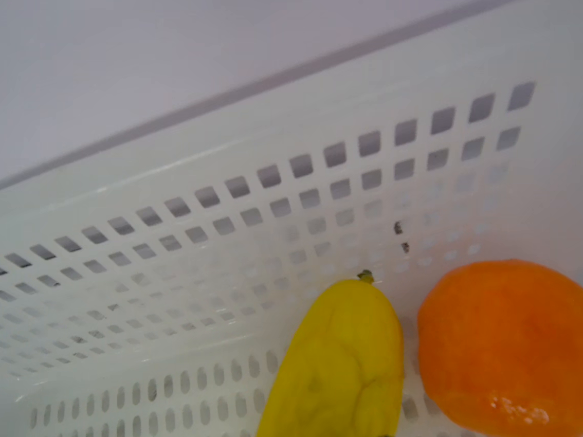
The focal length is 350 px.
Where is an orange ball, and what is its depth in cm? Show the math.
Position in the image: (516, 354)
Opposite edges: (487, 435), (545, 267)
Size in the image = sqrt((545 - 487)**2 + (435 - 267)**2) = 178 px
True size ~ 5.7 cm
Depth = focal length * true size / size in the image = 350 * 5.7 / 178 = 11.2 cm
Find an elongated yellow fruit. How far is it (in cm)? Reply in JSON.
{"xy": [321, 416], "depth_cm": 12.0}
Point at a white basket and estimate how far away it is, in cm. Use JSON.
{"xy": [203, 201], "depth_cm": 11.7}
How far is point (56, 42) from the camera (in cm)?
12.8
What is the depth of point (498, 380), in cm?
11.3
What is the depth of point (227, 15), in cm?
13.0
